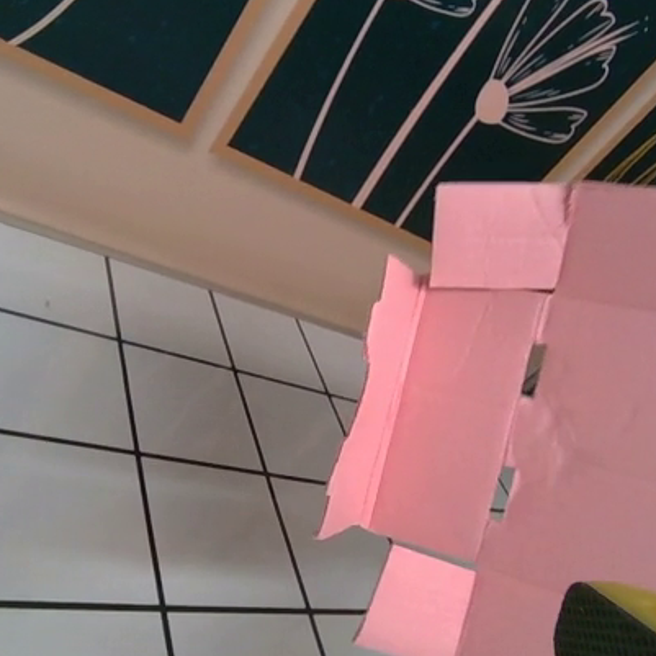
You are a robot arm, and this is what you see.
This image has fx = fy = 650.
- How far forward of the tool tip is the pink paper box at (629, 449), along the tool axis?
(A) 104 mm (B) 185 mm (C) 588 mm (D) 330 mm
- (A)
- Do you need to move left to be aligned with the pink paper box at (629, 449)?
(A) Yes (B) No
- (B)
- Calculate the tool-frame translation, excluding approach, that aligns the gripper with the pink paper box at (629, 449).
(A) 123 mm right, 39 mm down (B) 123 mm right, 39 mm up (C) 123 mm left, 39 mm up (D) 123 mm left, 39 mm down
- (A)
